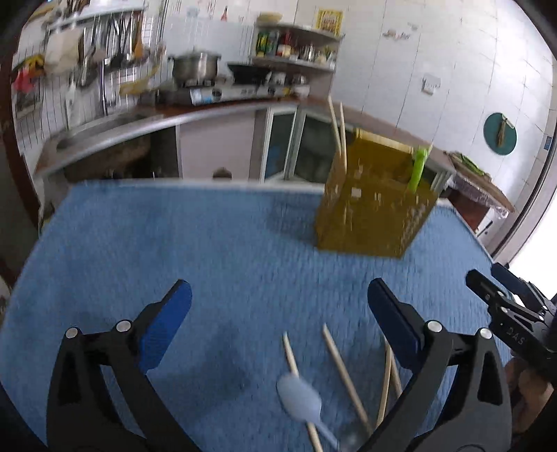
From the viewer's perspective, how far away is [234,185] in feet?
1.342

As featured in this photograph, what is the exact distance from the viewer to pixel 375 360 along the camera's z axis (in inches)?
7.52

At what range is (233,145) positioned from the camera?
1171 millimetres

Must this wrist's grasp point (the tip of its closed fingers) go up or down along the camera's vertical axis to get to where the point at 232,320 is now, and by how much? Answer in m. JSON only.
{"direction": "down", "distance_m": 0.073}

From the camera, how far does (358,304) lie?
9.84 inches

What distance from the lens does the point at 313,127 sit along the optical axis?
4.525 feet

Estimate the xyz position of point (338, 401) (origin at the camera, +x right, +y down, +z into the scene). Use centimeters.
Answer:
(6.1, 18.1, 15.4)

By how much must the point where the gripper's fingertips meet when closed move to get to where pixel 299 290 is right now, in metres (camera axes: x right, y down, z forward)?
(0.026, 0.050, 0.127)

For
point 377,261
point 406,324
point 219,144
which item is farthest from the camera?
point 219,144

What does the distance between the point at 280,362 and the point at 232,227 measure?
205 mm

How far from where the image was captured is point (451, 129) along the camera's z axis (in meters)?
1.164

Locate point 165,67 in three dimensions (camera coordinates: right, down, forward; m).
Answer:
(-0.705, -0.964, 0.949)

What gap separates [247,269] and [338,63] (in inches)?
77.38

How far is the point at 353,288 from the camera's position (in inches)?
10.59

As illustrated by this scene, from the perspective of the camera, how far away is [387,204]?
0.827 feet

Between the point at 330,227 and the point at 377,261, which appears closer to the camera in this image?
the point at 330,227

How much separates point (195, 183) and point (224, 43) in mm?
1475

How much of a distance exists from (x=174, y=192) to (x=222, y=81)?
4.326 ft

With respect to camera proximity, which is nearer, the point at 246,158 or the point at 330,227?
the point at 330,227

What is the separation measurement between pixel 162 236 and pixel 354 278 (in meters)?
0.283

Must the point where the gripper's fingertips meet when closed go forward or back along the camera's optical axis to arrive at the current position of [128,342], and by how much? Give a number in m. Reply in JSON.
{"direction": "back", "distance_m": 0.076}

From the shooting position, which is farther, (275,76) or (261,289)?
(275,76)

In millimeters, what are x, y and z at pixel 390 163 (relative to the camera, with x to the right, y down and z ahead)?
(173, -90, 293)

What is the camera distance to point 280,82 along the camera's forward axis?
156.6 cm

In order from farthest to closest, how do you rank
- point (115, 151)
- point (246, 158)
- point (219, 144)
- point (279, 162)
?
point (279, 162) → point (246, 158) → point (219, 144) → point (115, 151)

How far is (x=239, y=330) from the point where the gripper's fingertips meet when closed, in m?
0.118

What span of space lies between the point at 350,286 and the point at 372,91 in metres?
1.801
